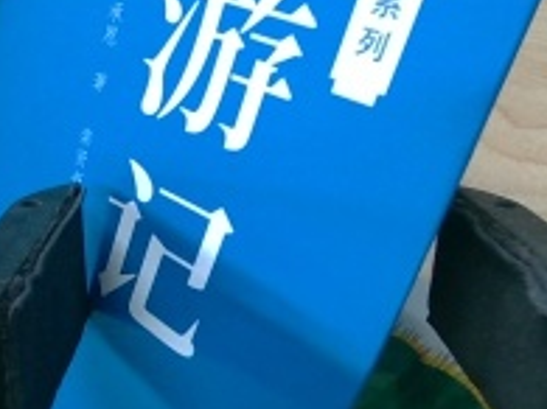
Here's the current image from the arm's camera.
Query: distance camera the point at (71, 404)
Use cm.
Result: Roughly 10.5cm from the viewpoint.
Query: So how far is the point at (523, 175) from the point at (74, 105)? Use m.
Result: Roughly 0.125m.
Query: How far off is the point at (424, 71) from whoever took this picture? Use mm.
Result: Somewhere near 74mm.
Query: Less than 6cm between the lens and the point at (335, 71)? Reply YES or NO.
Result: NO
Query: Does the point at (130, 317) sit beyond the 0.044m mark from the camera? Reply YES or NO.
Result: YES
